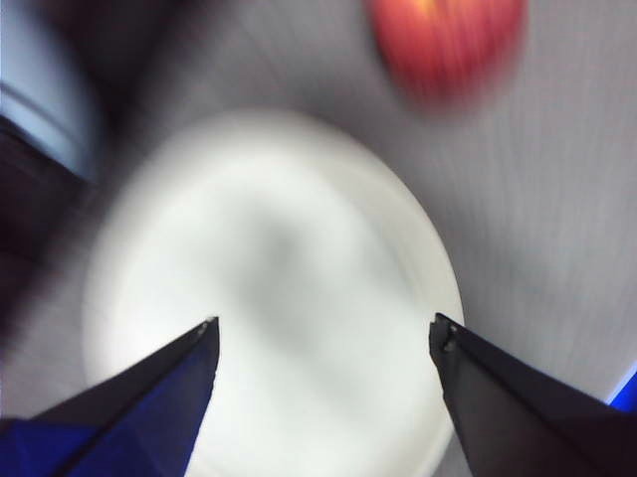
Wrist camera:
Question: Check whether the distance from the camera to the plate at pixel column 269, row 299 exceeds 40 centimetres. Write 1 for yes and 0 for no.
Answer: 0

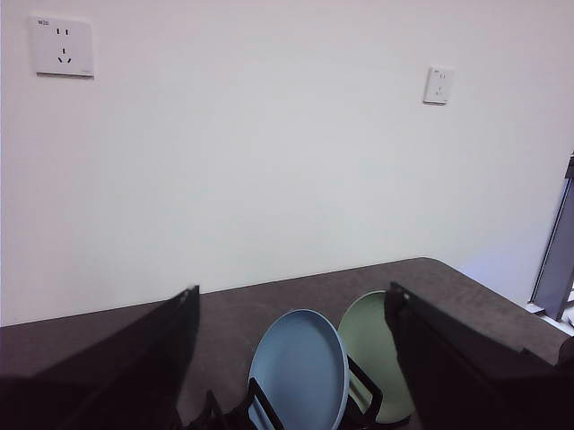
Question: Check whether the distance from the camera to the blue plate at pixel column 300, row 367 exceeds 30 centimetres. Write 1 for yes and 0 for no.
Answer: 1

